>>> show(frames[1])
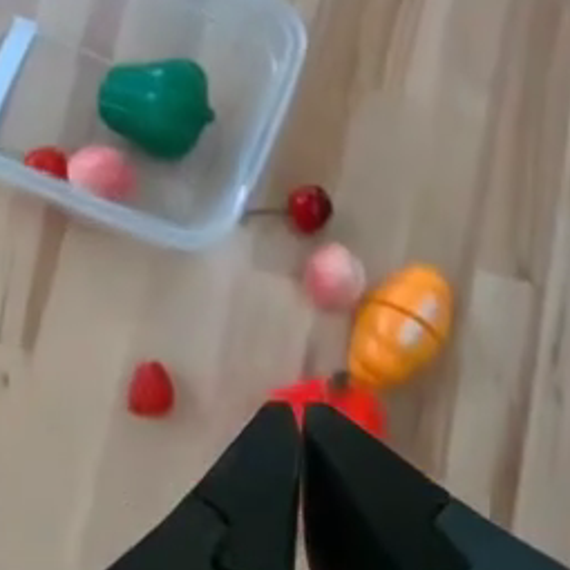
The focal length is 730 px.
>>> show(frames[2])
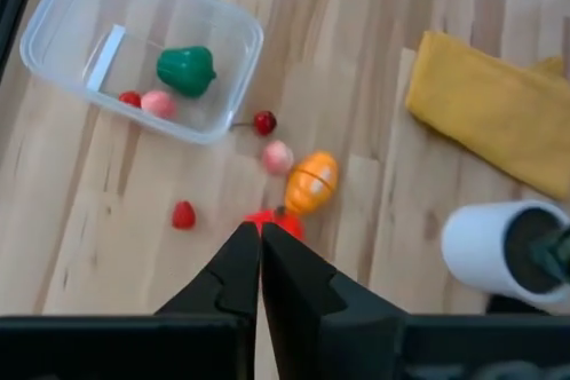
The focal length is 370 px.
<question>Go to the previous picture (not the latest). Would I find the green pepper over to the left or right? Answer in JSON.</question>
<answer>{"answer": "left"}</answer>
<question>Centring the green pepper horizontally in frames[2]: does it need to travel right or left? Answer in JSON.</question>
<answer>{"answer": "right"}</answer>
